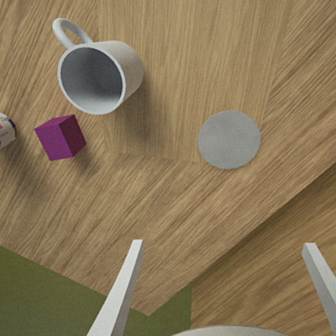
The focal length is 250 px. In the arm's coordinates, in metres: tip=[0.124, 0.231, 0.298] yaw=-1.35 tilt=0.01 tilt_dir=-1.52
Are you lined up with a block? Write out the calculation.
Block: at (61, 137)
Going straight down, the gripper lands at: (210, 120)
Error right in the picture ≈ -0.210 m
Error up in the picture ≈ -0.006 m
Picture right, in the arm's axes = (cos(yaw), sin(yaw)) = (cos(-1.35), sin(-1.35)) = (0.219, -0.976)
Picture up, in the arm's axes = (-sin(yaw), cos(yaw)) = (0.976, 0.219)
Move = error right · picture right + error up · picture up = -0.210 · (0.219, -0.976) + (-0.006) · (0.976, 0.219) = (-0.052, 0.204) m
Goal = tip + move = (0.124, 0.231) + (-0.052, 0.204) = (0.072, 0.435) m
Length of the move = √((-0.052)² + 0.204²) = 0.211 m
Lined up (within 0.02 m)? 0.211 ≥ 0.02, so no
